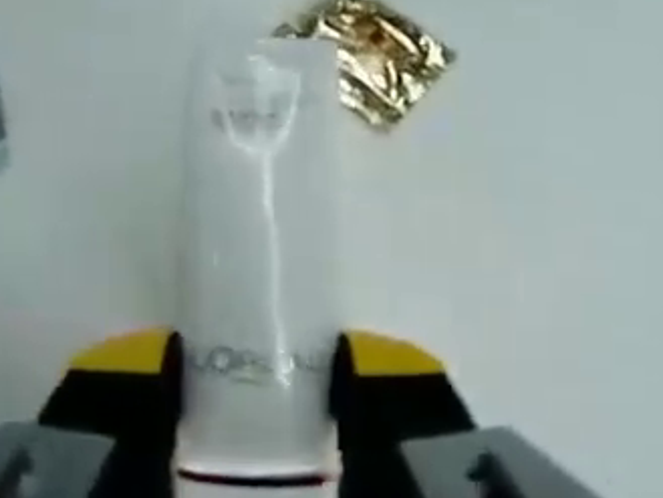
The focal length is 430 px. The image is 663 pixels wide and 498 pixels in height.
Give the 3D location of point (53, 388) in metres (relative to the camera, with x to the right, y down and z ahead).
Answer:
(-0.087, 0.052, 0.113)

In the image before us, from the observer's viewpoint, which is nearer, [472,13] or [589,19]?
[472,13]

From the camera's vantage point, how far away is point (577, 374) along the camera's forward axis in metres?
0.152

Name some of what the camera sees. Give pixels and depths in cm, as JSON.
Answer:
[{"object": "white tube", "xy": [264, 249], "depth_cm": 12.3}, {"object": "crumpled gold wrapper", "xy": [381, 51], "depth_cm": 16.8}, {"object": "white table", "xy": [589, 182], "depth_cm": 17.6}]

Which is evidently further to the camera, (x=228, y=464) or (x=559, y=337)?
(x=559, y=337)

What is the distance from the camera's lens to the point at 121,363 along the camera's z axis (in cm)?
9.0

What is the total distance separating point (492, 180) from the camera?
16.4 cm

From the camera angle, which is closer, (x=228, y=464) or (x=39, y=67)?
(x=228, y=464)

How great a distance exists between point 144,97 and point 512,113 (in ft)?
0.527

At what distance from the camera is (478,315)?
0.149 metres

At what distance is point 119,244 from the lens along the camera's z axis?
0.130 meters

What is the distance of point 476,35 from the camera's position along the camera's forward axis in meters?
0.185

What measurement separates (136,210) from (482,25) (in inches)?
7.37

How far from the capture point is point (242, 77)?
0.137m

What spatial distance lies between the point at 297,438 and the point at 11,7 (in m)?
0.228

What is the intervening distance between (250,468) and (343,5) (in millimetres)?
187

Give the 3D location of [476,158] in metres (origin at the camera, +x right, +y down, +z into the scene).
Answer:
(0.061, -0.034, 0.165)

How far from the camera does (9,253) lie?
119 millimetres
